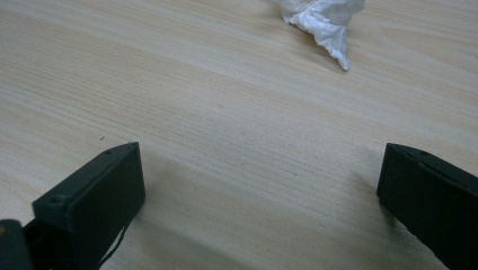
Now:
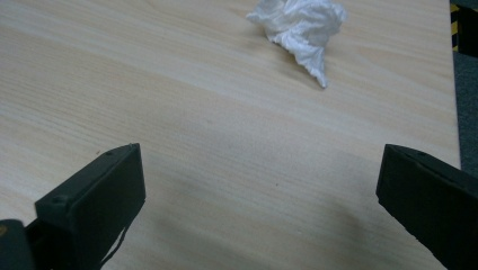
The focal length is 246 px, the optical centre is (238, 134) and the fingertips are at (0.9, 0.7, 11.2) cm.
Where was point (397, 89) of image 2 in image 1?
[428, 72]
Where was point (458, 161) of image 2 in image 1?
out of view
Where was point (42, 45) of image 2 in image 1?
[47, 29]
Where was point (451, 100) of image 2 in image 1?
out of view
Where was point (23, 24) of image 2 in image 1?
[29, 8]
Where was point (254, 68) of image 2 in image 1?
[269, 50]
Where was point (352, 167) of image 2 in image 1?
[379, 156]
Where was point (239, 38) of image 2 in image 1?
[253, 20]
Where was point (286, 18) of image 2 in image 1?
out of view
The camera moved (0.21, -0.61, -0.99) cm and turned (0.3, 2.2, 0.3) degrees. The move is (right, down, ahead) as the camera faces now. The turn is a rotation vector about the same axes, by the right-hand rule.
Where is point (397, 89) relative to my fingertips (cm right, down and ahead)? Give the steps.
In image 1: (428, 72)
Lens distortion: small
Corrected for the turn = (428, 72) rotated by (-0.3, -2.2, -0.3) degrees = (413, 74)
Disparity in x = 413 − 397 = 16 px
Pixels from centre = 413 − 238 = 175 px
Depth = (focal length × move right − pixels from centre × move ahead) / disparity = (246 × 0.21 − 175 × (-0.99)) / 16 = (51.66 − (-173.25)) / 16 = 224.91 / 16 = 14.1 cm
Right of the camera = (x − centre x) × depth / focal length = (397 − 238) × 14.1 / 246 = 9.1 cm
Down from the camera = (y − centre y) × depth / focal length = (89 − 134) × 14.1 / 246 = -2.6 cm
From the fingertips = (right, down, depth) − fingertips = (9.1, -2.6, 14.1) − (0.9, 0.7, 11.2) = (8.2, -3.3, 2.9) cm
Would the fingertips close on that exact spot? no
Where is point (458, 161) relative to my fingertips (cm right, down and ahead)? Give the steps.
In image 1: out of view, so can't triangulate
Depth ≈ 12.1 cm
Right of the camera = (x − centre x) × depth / focal length = (458 − 238) × 12.1 / 246 = 10.8 cm
Down from the camera = (y − centre y) × depth / focal length = (161 − 134) × 12.1 / 246 = 1.3 cm
From the fingertips = (right, down, depth) − fingertips = (10.8, 1.3, 12.1) − (0.9, 0.7, 11.2) = (9.9, 0.6, 0.9) cm
Would the fingertips close on that exact spot? no
